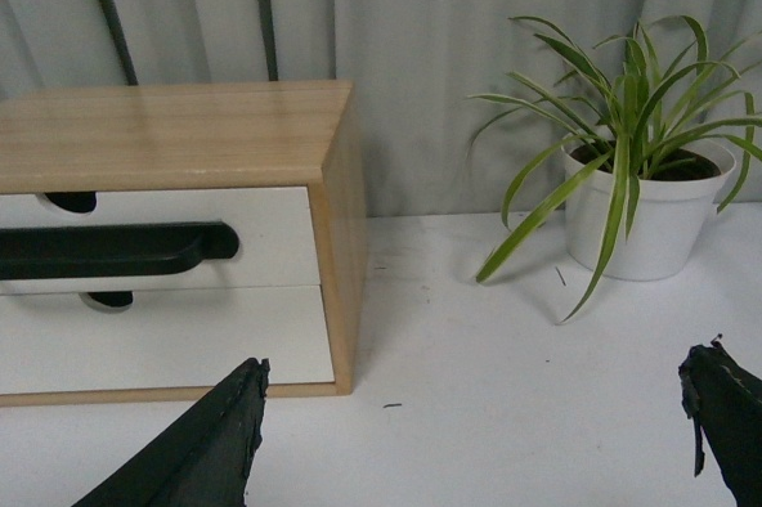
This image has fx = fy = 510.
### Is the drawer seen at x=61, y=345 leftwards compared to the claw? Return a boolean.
True

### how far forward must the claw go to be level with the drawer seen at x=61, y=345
23 centimetres.

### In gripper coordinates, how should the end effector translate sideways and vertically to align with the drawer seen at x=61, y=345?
28 centimetres to the left; 20 centimetres down.

